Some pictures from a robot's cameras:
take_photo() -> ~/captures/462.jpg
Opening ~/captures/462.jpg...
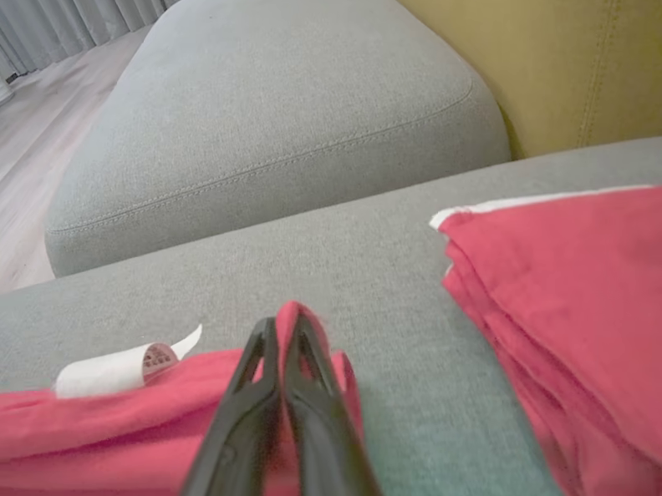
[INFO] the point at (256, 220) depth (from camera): 436 millimeters.
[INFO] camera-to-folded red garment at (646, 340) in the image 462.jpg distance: 123 millimeters.
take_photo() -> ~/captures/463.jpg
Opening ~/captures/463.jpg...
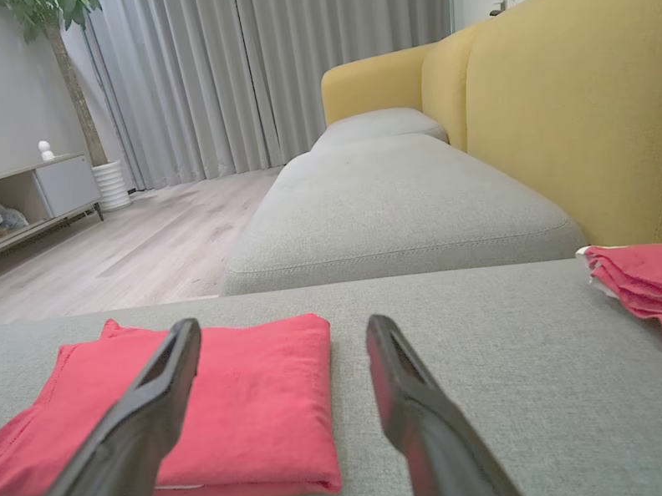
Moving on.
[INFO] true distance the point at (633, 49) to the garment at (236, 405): 608 millimeters.
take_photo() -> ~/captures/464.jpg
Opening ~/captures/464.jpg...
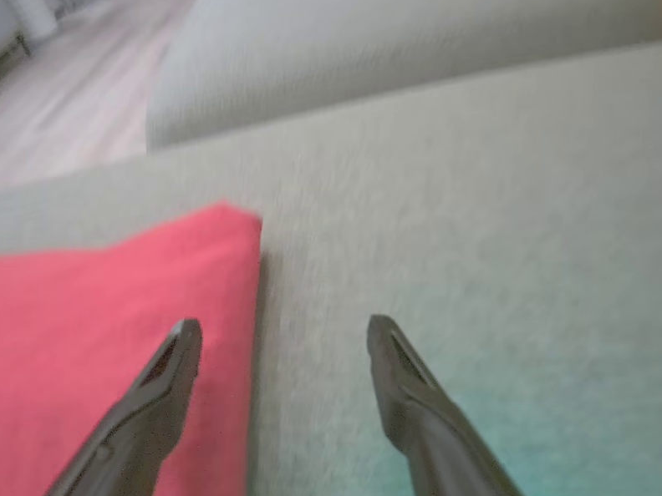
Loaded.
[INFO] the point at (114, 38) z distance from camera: 2124 millimeters.
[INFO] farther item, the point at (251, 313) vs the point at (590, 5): The point at (590, 5).
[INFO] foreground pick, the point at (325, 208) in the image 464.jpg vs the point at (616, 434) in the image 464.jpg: The point at (616, 434) in the image 464.jpg.
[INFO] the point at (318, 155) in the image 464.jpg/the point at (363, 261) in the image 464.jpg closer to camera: The point at (363, 261) in the image 464.jpg.
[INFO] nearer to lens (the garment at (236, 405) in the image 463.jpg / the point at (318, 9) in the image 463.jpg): The garment at (236, 405) in the image 463.jpg.
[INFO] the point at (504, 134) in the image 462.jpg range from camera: 465 millimeters.
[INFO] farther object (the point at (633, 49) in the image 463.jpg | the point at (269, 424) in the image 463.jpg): The point at (633, 49) in the image 463.jpg.
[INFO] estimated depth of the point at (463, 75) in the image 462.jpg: 467 millimeters.
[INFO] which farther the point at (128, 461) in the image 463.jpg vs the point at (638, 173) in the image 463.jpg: The point at (638, 173) in the image 463.jpg.
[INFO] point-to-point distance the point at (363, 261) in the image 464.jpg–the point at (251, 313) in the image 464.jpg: 47 millimeters.
